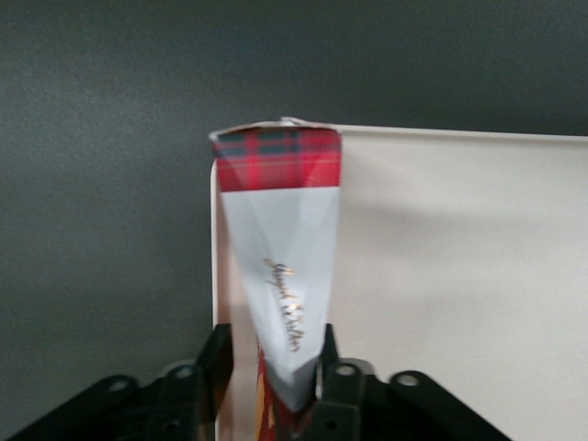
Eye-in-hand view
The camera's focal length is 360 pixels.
Please compute the straight-line distance between pixel (453,41) and pixel (184,65). (Unit: cm) Digits only.
16.7

What's the straight distance from pixel (272,426) over to pixel (157,248)? (Unit: cm) Digits only.
12.9

what depth is pixel (237,152) at
(Unit: cm) Digits only.
11.8

How far into the scene is pixel (184,65), counting from the camera? (Unit: cm) Digits only.
20.5

What is the depth separation between pixel (272,426) and pixel (453,41), the farther of the two? (Unit: cm) Digits only.
8.3

Say whether pixel (349,143) is located less than 30 cm from the camera that shot this. (yes/no)
yes

What is the distance between the camera and pixel (157,248)? (Unit: cm) Digits only.
22.1

What's the distance between pixel (175,319) and pixel (237,152)? (Unit: cm) Digits only.
15.3

